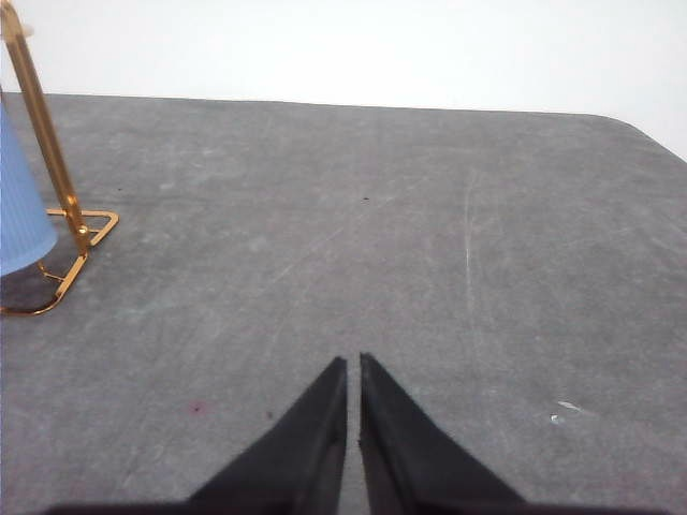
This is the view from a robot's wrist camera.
1. Give a pixel on the rack, and its distance along the optical axis in metres.
(48, 150), 0.306 meters
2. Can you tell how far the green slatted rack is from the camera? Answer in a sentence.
I'd need a view that shows the green slatted rack, and this one doesn't.
3. From this vantage point, how far off is the point at (152, 43)? Answer in a sentence.
From the lens, the point at (152, 43) is about 0.646 meters away.
4. Please determine how far apart the point at (259, 292) and the point at (524, 250) are. Answer in a sentence.
Measured point to point, the point at (259, 292) and the point at (524, 250) are 0.211 meters apart.
